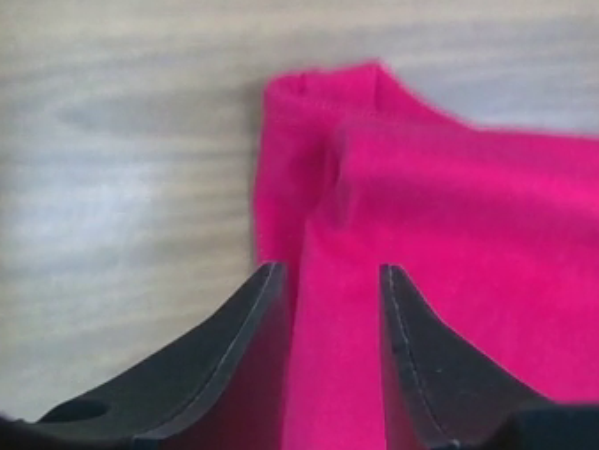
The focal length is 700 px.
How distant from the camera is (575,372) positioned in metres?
0.26

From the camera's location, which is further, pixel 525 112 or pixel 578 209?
pixel 525 112

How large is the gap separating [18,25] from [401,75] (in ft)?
0.46

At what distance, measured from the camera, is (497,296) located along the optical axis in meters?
0.25

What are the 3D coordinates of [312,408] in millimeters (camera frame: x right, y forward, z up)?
(5, 246, -64)

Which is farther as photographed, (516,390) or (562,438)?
(516,390)

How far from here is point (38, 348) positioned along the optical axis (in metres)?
0.26

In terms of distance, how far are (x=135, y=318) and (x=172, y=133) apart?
0.225 ft

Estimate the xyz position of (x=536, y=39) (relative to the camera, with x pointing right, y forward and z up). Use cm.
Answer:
(9.6, 27.2, 7.5)

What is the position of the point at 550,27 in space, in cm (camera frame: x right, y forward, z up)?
(10.3, 27.2, 8.1)

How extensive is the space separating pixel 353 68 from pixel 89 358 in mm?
144

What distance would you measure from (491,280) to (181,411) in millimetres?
196

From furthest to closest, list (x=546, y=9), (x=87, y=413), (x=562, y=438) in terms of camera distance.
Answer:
(x=546, y=9) > (x=87, y=413) > (x=562, y=438)

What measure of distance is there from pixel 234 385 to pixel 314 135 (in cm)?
15.9

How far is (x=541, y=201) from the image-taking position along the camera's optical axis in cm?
22.1

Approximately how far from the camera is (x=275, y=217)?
0.823 ft

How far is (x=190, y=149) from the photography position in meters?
0.26

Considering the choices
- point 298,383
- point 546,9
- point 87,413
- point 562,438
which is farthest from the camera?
point 546,9

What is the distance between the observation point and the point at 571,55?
0.28 metres

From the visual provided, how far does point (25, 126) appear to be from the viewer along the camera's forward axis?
25.0 cm

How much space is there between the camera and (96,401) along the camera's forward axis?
0.263ft

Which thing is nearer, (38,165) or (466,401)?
(466,401)

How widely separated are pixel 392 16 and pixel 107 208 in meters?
0.13
